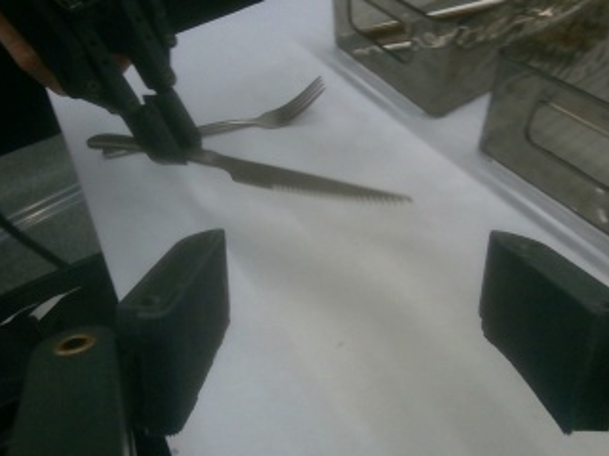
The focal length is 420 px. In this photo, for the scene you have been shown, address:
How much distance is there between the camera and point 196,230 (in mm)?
287

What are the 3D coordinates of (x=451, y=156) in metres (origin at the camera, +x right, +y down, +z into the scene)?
(0.107, -0.052, 0.297)

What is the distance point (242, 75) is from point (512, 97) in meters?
0.247

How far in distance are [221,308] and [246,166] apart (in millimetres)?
164

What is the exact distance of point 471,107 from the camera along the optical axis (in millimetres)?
326

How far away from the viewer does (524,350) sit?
8.3cm

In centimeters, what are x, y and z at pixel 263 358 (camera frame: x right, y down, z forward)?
(-2.2, 7.1, 22.6)

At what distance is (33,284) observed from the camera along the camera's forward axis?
422 mm

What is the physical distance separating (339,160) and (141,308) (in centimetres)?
25.7

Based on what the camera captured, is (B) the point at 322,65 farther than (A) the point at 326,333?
Yes

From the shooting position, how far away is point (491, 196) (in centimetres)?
27.1

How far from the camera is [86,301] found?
371 mm

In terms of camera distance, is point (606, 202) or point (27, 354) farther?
point (27, 354)

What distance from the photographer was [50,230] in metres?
1.161

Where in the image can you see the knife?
(295, 175)

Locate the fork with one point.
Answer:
(267, 118)

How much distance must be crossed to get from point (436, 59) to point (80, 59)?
0.222 m

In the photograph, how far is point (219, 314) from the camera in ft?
0.293

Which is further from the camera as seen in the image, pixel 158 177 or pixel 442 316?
pixel 158 177
